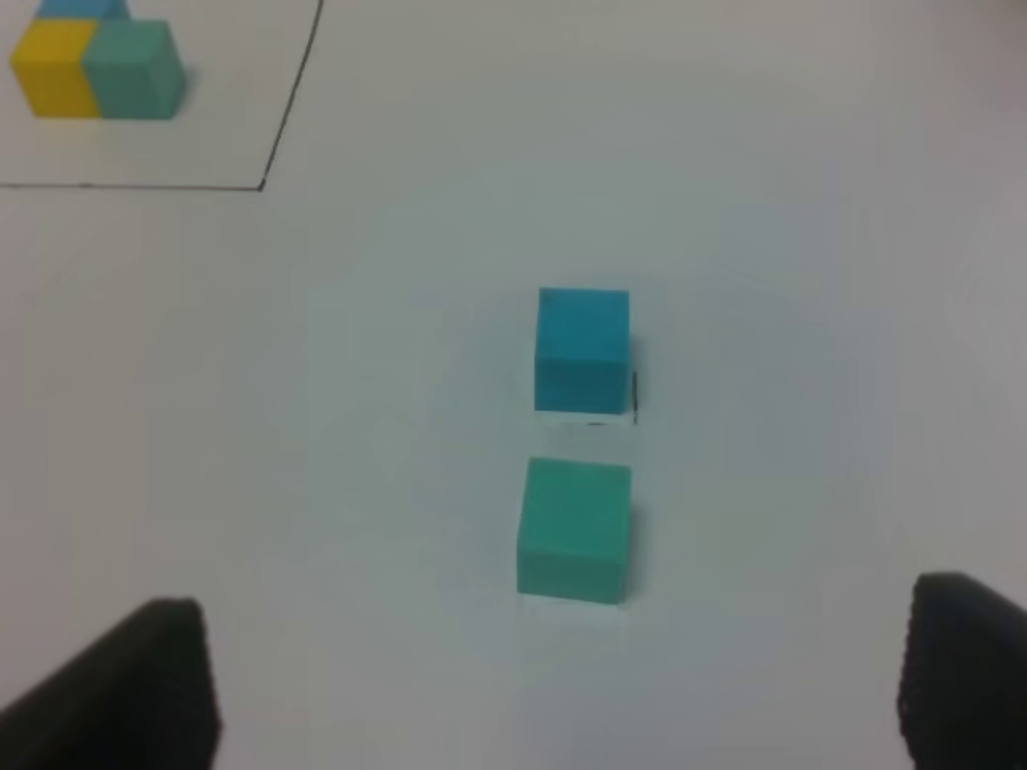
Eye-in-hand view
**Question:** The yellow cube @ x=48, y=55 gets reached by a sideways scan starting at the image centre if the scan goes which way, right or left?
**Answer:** left

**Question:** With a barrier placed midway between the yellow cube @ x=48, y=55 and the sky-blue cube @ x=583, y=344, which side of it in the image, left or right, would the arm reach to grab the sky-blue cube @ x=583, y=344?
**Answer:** right

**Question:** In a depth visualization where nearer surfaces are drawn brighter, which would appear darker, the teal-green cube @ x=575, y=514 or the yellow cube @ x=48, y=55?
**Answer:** the yellow cube

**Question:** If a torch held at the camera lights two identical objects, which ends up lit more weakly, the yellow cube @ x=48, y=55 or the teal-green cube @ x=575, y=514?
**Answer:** the yellow cube

